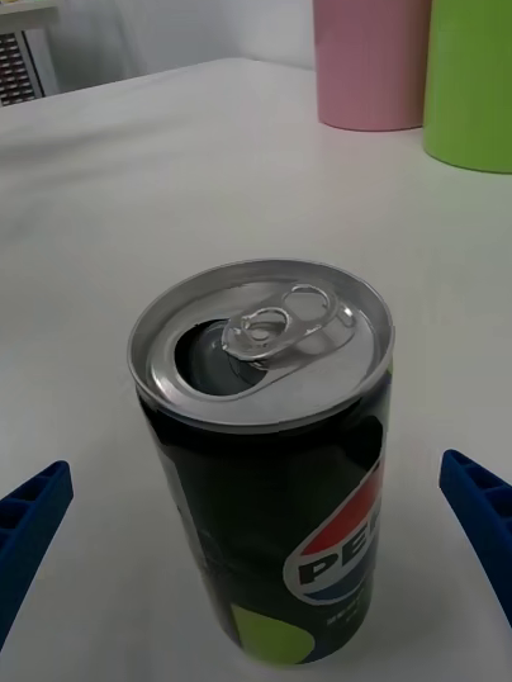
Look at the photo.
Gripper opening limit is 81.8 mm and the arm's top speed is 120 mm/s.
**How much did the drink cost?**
I can't tell the price of the drink from a photo.

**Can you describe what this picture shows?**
A dark Pepsi can with its top opened stands on a white surface, with a blue gripper finger on either side of it. Behind it, at the upper right, are the lower parts of a pink object and a green object. A pale wall is visible in the background.

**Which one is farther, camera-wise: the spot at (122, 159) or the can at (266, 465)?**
spot at (122, 159)

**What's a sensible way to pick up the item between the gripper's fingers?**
Grip it gently around its sides and keep it upright, since it could dent and any liquid left inside could spill.

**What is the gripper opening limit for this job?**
The gripper opening limit is 81.8 mm.

